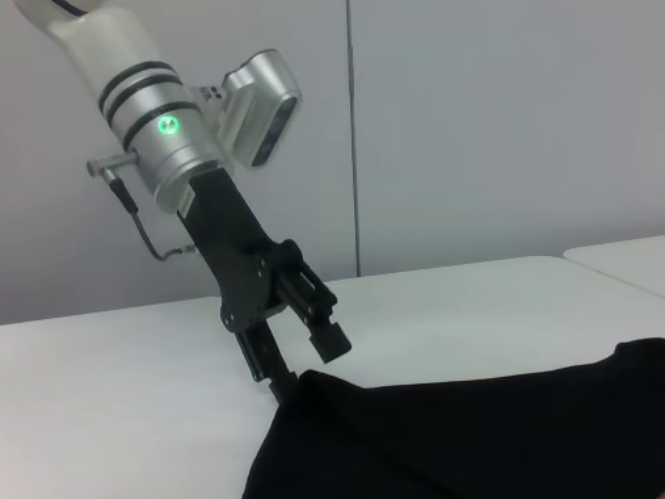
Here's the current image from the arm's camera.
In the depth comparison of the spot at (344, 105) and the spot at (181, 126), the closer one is the spot at (181, 126).
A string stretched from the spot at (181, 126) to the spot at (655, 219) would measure 65.3 centimeters.
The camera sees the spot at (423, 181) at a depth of 84.5 centimeters.
